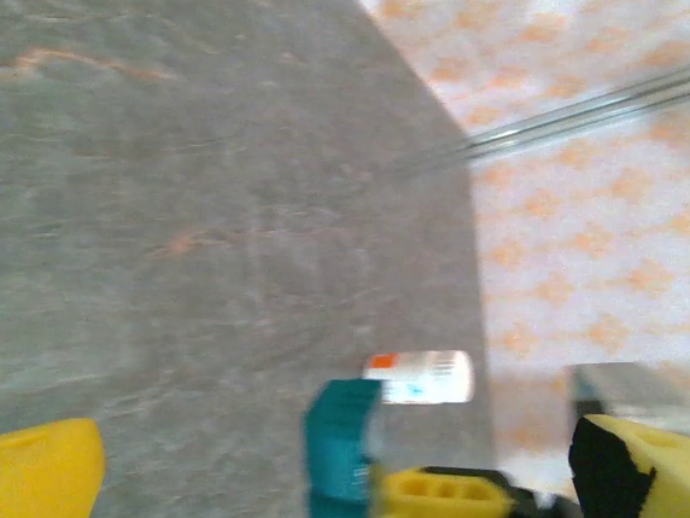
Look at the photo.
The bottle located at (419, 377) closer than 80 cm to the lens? yes
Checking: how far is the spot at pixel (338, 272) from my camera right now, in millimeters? Around 410 mm.
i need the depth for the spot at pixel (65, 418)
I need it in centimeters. Roughly 20.3 cm.
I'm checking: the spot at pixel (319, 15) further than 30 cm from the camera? yes
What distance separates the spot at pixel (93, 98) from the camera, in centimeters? Roughly 24.1 cm from the viewpoint.
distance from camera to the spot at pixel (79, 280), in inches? It's 8.6 in away.
